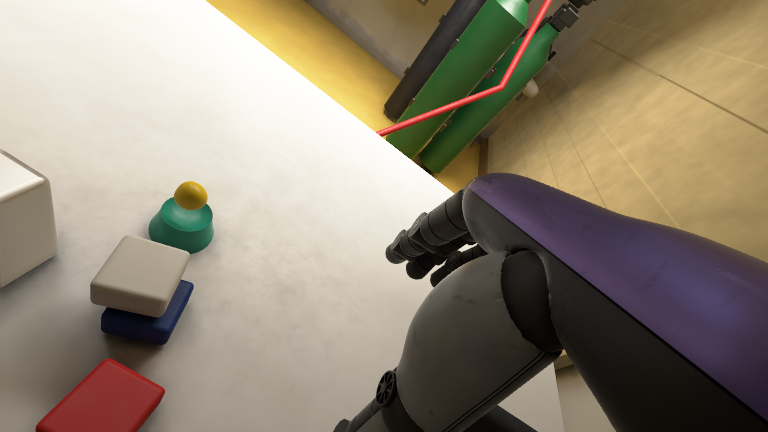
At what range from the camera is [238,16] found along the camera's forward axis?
9.222 feet

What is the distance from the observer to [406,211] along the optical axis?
1.11m

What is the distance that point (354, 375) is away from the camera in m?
0.65

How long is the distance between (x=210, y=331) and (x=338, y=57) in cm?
351.5

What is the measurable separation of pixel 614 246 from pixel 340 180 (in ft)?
3.10

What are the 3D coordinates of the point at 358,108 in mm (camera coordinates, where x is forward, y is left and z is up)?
(3029, 241, 1015)

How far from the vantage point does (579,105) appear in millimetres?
2663

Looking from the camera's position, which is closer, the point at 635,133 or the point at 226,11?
the point at 635,133

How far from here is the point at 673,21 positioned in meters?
2.25

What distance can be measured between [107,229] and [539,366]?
703 mm

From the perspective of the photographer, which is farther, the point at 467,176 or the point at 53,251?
the point at 467,176

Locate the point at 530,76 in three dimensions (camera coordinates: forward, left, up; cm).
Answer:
(236.8, -108.1, 102.9)

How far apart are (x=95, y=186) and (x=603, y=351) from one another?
788mm

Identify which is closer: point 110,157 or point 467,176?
point 110,157

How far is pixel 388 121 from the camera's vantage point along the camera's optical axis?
322.3cm

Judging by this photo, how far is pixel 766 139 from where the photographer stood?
3.962 ft

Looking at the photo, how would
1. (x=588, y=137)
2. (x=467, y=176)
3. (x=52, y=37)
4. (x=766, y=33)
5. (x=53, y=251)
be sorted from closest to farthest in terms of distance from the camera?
(x=53, y=251) < (x=52, y=37) < (x=766, y=33) < (x=588, y=137) < (x=467, y=176)

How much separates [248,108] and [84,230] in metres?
0.56

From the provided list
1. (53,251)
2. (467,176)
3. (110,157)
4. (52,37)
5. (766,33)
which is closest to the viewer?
(53,251)

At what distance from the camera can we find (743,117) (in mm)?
1343

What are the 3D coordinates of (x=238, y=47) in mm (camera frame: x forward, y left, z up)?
(1143, 519, 601)

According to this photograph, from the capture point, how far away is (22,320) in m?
0.44

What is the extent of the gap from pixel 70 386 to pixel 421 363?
0.55m
